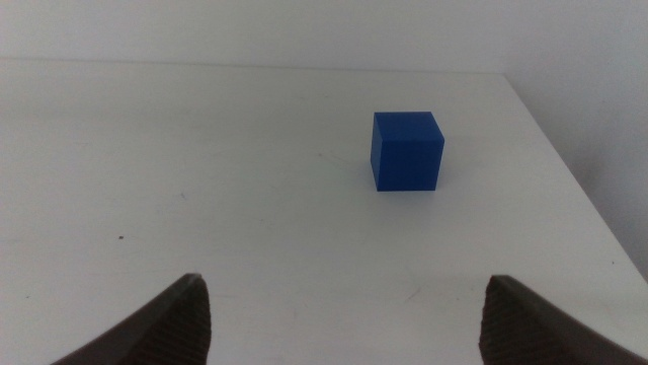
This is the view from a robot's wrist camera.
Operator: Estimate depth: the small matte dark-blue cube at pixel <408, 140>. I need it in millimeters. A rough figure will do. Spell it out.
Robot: Three hundred seventy millimetres.
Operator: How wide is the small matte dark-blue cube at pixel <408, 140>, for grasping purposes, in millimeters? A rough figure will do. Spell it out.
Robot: Fifty-nine millimetres.
